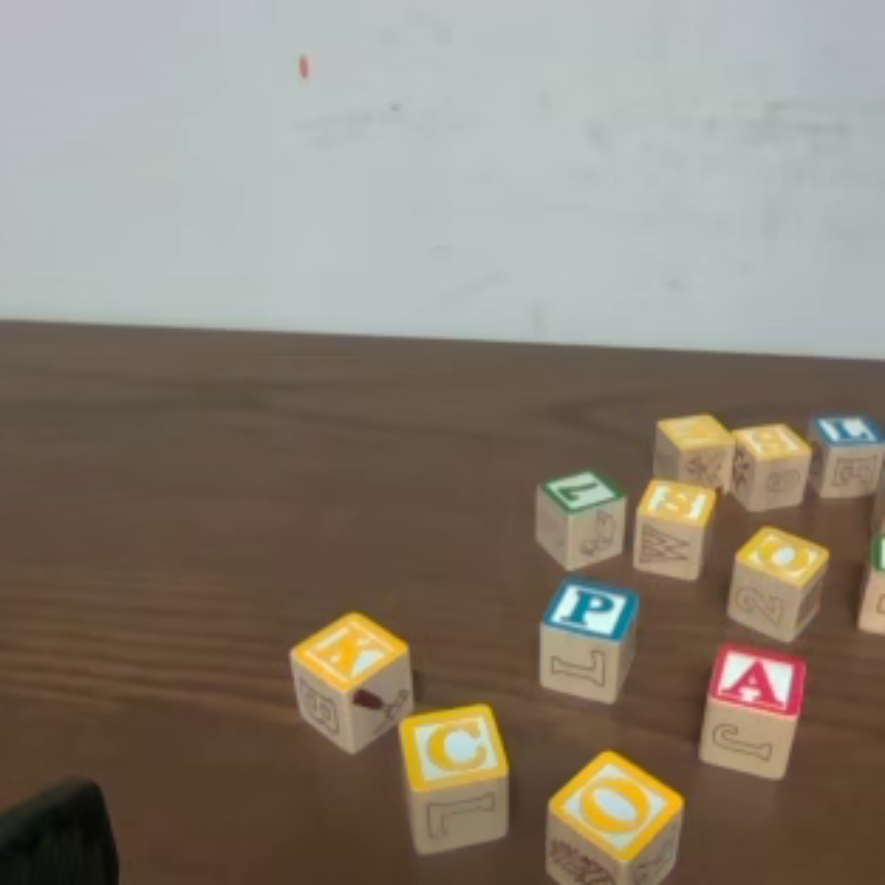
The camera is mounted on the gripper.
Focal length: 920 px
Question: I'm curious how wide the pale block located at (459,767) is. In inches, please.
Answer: The pale block located at (459,767) is approximately 1.2 inches in width.

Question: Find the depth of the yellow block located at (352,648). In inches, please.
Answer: In camera coordinates, the yellow block located at (352,648) has a depth of 12.5 inches.

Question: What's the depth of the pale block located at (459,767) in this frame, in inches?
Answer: The depth of the pale block located at (459,767) is 10.8 inches.

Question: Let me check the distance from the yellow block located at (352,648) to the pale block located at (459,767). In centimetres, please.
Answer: In the real scene, the yellow block located at (352,648) and the pale block located at (459,767) are separated by 6.6 centimetres, point to point.

